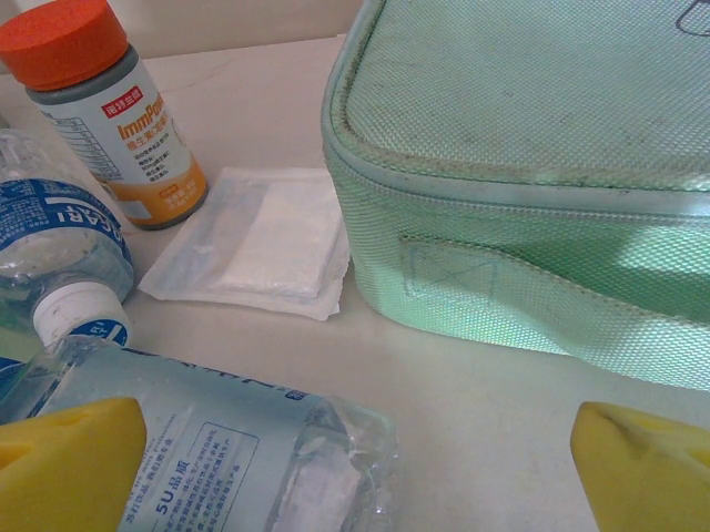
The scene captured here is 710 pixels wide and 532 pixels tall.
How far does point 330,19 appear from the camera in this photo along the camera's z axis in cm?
40.4

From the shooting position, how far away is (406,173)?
0.114 m

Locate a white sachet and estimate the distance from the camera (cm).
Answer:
(261,239), 22.8 cm

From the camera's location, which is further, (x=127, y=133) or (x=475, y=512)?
(x=127, y=133)

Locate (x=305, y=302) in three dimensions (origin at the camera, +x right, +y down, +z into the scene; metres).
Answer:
(-0.022, 0.016, 0.199)

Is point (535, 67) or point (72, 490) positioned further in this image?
point (535, 67)

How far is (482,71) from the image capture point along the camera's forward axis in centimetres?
14.2

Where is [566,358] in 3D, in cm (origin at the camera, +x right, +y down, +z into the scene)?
(8.0, 3.5, 16.2)

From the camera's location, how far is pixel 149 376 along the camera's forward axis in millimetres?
125

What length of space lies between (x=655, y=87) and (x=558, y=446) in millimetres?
115

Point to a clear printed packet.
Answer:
[223,442]

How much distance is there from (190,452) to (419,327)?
0.100m

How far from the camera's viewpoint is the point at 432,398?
0.163m

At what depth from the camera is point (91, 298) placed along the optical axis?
169 mm

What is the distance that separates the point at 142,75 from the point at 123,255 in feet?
0.284

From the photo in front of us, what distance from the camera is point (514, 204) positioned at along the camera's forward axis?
107mm

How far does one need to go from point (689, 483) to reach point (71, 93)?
0.775 feet

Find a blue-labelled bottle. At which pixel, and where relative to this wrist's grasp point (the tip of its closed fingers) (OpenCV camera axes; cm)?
(67, 256), offset (-12.1, -3.8, 8.7)

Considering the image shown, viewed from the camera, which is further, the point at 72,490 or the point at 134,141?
the point at 134,141

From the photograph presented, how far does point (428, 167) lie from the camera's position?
0.366 ft
